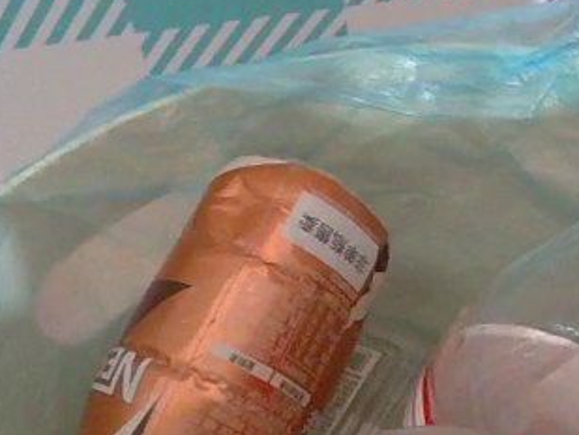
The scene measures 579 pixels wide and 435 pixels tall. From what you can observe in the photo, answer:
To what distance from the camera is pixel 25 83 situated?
341 mm

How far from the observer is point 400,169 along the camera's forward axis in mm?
233

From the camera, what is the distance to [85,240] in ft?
0.692

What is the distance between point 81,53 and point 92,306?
0.153 m

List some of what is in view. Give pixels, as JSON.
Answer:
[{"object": "brown can", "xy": [229, 364]}]

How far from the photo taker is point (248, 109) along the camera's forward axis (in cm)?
21.8

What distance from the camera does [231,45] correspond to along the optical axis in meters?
0.332

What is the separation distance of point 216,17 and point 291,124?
0.386 ft

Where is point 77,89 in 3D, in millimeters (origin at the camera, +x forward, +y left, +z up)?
(344, 90, 54)

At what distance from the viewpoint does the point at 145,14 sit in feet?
1.054

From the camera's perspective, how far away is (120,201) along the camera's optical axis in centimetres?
21.5

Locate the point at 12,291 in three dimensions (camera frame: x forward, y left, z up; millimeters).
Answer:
(197, 70, -19)

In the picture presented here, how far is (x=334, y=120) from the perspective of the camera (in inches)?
8.83
